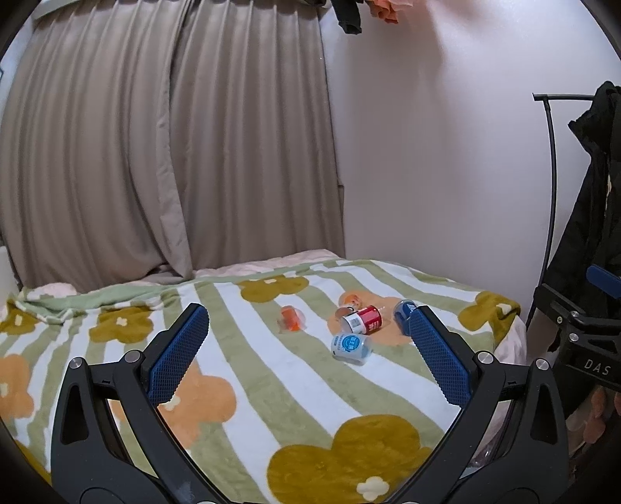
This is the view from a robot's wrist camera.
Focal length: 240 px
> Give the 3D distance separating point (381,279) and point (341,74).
roughly 1.189 m
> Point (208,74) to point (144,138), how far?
0.483 m
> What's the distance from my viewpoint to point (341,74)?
It's about 1.182 m away.
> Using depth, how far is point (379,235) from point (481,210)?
They're about 0.559 m apart.
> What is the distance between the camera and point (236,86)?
Looks like 1.049 m.
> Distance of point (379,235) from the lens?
Maybe 1.190 m.
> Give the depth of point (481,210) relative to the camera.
That's 0.714 m.
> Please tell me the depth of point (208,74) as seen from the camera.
I'd estimate 0.945 m.
